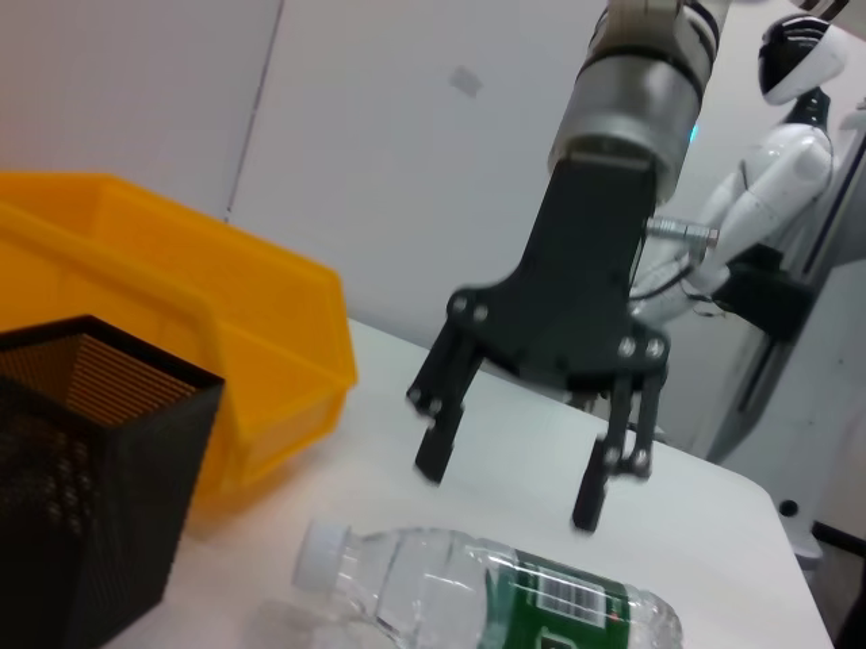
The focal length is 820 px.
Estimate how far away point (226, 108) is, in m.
0.80
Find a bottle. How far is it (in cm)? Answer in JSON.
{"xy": [501, 595], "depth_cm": 36.1}
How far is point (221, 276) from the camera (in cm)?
53.8
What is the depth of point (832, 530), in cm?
292.6
